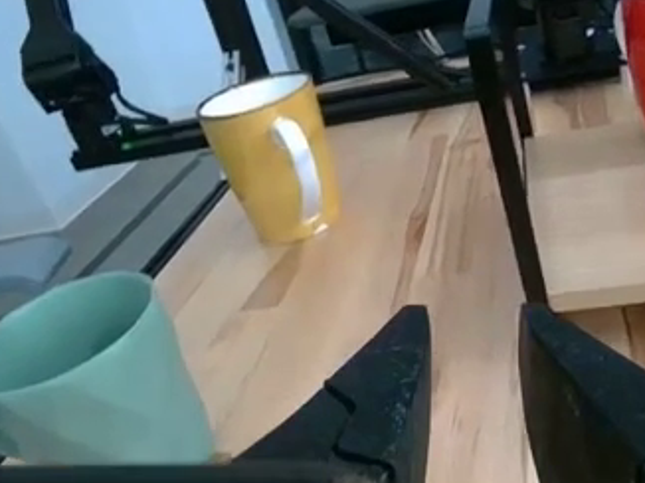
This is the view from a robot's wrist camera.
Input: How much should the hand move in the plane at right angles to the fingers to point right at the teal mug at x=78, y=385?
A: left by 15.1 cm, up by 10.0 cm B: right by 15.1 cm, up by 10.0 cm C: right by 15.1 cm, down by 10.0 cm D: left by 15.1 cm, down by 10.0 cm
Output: D
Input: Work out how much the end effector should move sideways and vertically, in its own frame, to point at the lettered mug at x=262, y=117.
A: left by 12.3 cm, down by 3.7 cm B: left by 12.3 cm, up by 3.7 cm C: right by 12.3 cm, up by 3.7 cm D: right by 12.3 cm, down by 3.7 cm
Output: A
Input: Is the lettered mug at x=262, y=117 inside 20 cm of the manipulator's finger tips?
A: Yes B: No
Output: B
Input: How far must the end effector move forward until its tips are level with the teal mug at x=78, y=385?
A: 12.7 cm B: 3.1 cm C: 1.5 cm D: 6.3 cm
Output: A
